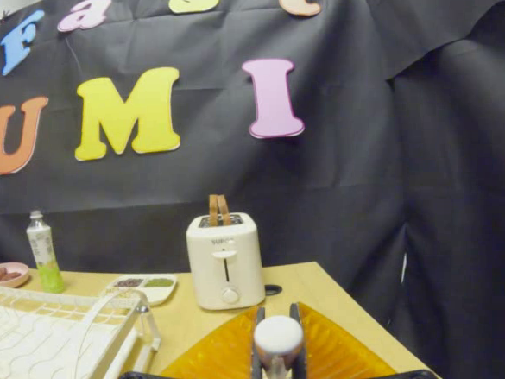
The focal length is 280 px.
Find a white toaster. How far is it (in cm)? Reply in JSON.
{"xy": [223, 247], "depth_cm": 43.4}
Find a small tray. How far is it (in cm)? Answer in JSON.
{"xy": [154, 286], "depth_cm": 53.7}
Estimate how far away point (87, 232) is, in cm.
68.1
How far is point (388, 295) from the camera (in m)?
0.857
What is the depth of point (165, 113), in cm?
74.5
